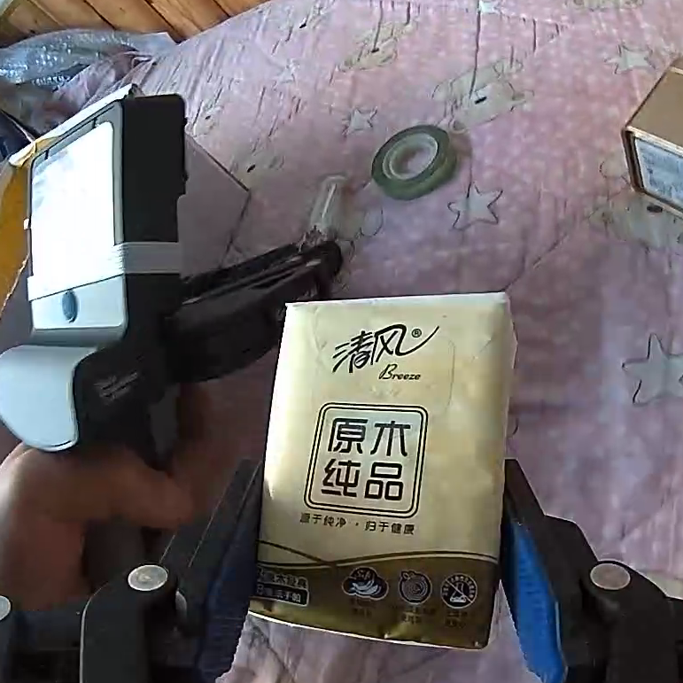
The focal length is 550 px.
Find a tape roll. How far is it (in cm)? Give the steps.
Location: (414, 160)
Edge pixels: (374, 182), (451, 143)
Size in the image = √((451 − 374)² + (182 − 143)²) = 86 px
True size ≈ 4.8 cm
Depth = focal length × true size ÷ size in the image = 550 × 4.8 ÷ 86 = 30.7 cm
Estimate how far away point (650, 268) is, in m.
0.206
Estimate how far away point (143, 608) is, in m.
0.069
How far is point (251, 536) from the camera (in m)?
0.098
